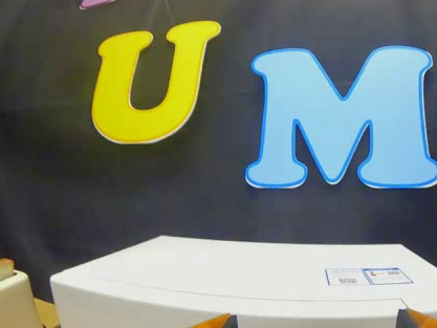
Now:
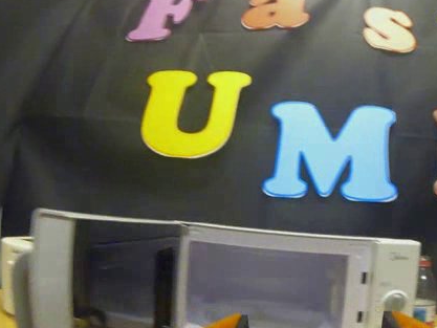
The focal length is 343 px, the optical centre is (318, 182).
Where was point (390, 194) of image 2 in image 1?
[431, 175]
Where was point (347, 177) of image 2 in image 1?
[366, 153]
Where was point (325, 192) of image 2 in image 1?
[334, 177]
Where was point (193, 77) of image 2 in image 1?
[149, 36]
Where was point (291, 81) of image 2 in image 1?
[277, 23]
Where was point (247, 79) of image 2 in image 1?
[216, 27]
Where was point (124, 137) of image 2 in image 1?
[77, 126]
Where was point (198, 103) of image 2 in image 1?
[155, 68]
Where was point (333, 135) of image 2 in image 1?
[342, 92]
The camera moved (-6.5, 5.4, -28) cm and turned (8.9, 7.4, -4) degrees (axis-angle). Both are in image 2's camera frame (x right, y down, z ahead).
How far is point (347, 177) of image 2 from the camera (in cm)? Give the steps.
In image 1: (366, 153)
Lens distortion: too large to triangulate
Depth by eye ~ 87.2 cm
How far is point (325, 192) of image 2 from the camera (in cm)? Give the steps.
In image 1: (334, 177)
Lens distortion: small
Corrected for the turn = (334, 177) rotated by (-8.9, -7.4, 4) degrees = (288, 230)
Shift in y = 230 - 192 = 38 px
Pixels from centre = 230 - 182 = 48 px
Depth = (focal length * move down - pixels from centre * move ahead) / shift = (343 * 5.4 - 48 * (-28)) / 38 = (1852.2 - (-1344)) / 38 = 3196.2 / 38 = 84.1 cm
